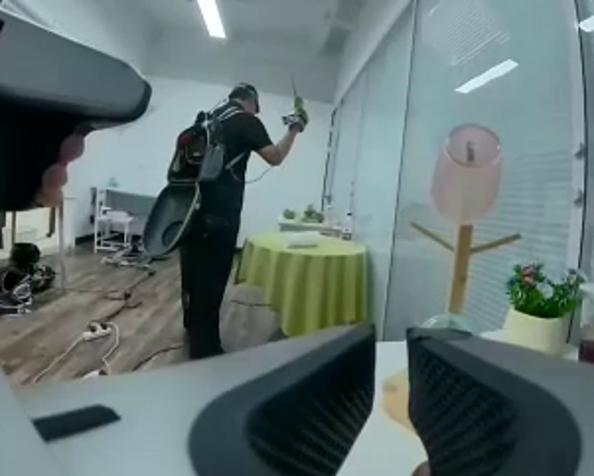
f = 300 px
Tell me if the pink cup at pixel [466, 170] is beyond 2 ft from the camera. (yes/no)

No

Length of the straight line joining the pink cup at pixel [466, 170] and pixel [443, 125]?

Approx. 3.3 ft

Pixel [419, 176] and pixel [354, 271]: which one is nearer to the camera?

Pixel [419, 176]

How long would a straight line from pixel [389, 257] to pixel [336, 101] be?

Approx. 9.7 ft

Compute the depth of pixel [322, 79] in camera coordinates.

Approx. 13.0 ft

